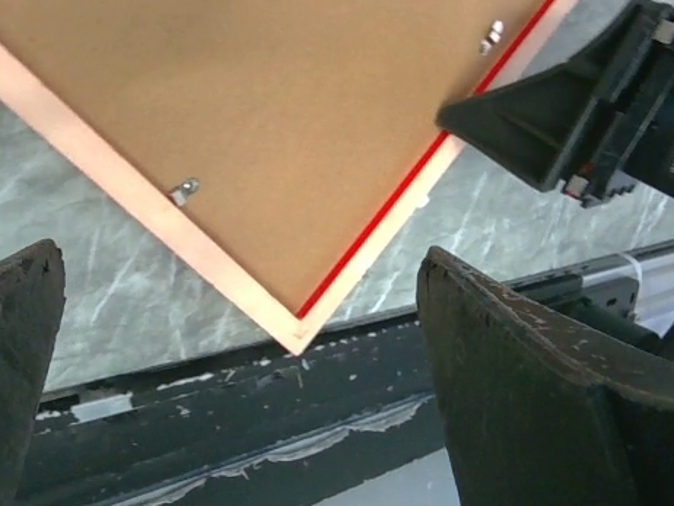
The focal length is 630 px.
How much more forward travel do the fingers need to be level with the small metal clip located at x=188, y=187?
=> Approx. 10.4 cm
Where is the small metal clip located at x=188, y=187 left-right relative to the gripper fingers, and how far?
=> 3.1 cm to the left
